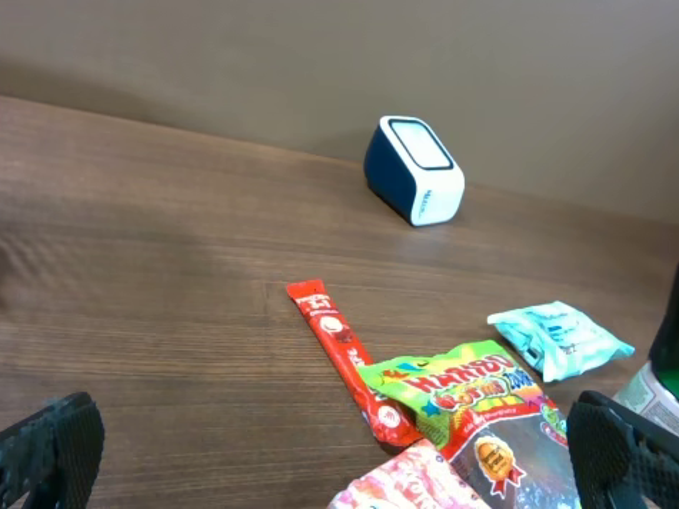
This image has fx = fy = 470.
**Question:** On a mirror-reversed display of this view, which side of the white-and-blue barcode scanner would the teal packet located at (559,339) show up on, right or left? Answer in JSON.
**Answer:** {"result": "left"}

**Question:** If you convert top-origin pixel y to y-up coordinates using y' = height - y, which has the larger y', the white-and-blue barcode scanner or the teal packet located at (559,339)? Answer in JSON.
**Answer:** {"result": "the white-and-blue barcode scanner"}

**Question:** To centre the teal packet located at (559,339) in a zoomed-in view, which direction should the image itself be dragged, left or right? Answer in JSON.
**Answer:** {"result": "left"}

